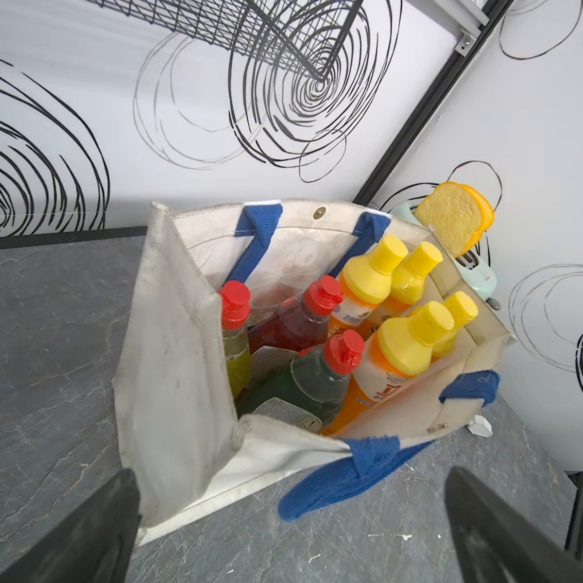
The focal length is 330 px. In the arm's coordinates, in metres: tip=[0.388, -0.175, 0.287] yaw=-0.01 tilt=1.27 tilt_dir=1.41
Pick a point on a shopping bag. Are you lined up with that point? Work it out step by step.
Shopping bag: at (176, 353)
Going straight down, the gripper lands at: (146, 576)
Gap right in the image ≈ -0.034 m (measured parallel to the ground, though from here the point appears right of the landing spot)
Gap up in the image ≈ 0.094 m
Image right, in the arm's axes = (cos(yaw), sin(yaw)) = (cos(-0.01), sin(-0.01)) = (1.000, -0.010)
Image up, in the arm's axes = (-sin(yaw), cos(yaw)) = (0.010, 1.000)
Move = gap right * image right + gap up * image up = -0.034 * (1.000, -0.010) + 0.094 * (0.010, 1.000) = (-0.033, 0.094) m
New position = tip + move = (0.388, -0.175) + (-0.033, 0.094) = (0.355, -0.081) m
Length of the move = sqrt((-0.033)^2 + 0.094^2) = 0.100 m
Lined up (within 0.02 m)? 0.100 >= 0.02, so no
